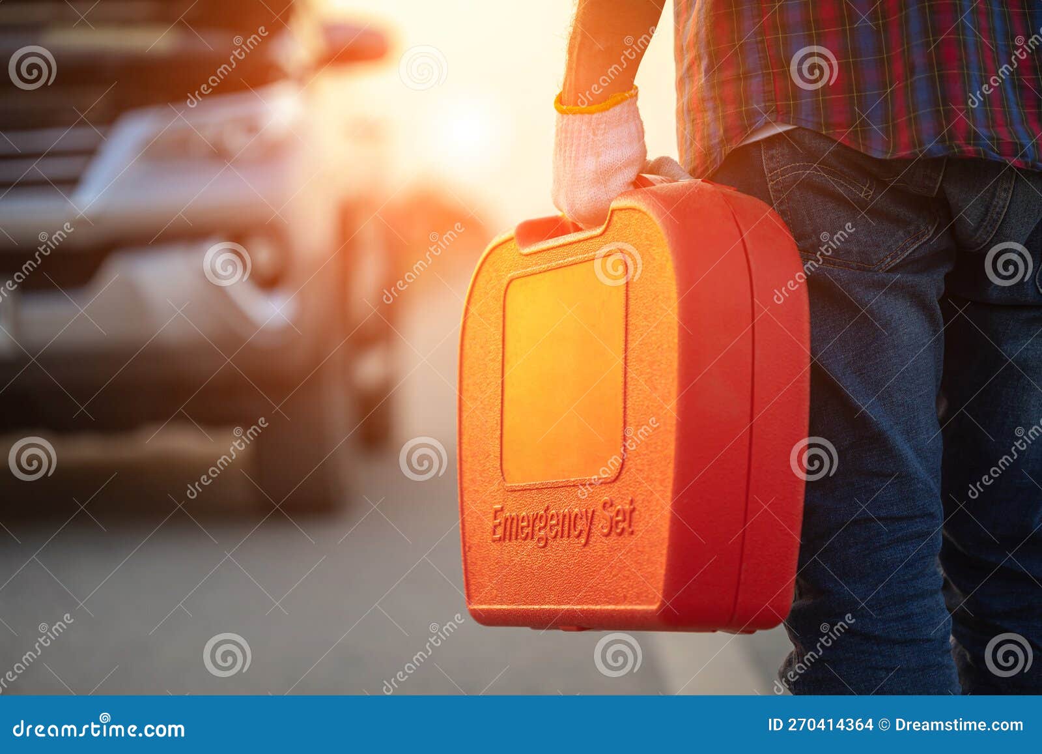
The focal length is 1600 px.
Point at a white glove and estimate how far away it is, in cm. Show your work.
Position in the image: (596, 156)
Edge pixels: (574, 221), (618, 94)
Apparent size = √((618 − 574)² + (221 − 94)²) = 134 px
Real size ≈ 11.0 cm
Depth = focal length × real size ÷ apparent size = 1600 × 11.0 ÷ 134 = 131.3 cm
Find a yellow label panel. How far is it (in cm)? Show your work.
Position in the image: (562, 375)
Edge pixels: (553, 481), (574, 264)
Apparent size = √((574 − 553)² + (481 − 264)²) = 218 px
Real size ≈ 17.7 cm
Depth = focal length × real size ÷ apparent size = 1600 × 17.7 ÷ 218 = 129.9 cm
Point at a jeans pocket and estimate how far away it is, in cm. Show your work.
Position in the image: (843, 203)
Edge pixels: (764, 156), (918, 245)
Apparent size = √((918 − 764)² + (245 − 156)²) = 178 px
Real size ≈ 14.0 cm
Depth = focal length × real size ÷ apparent size = 1600 × 14.0 ÷ 178 = 125.8 cm
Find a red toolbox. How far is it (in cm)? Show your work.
Position in the image: (637, 417)
Edge pixels: (602, 627), (671, 182)
Apparent size = √((671 − 602)² + (627 − 182)²) = 450 px
Real size ≈ 34.4 cm
Depth = focal length × real size ÷ apparent size = 1600 × 34.4 ÷ 450 = 122.3 cm
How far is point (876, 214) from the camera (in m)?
1.251
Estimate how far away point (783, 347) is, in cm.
120.0
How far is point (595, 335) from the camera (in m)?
1.259
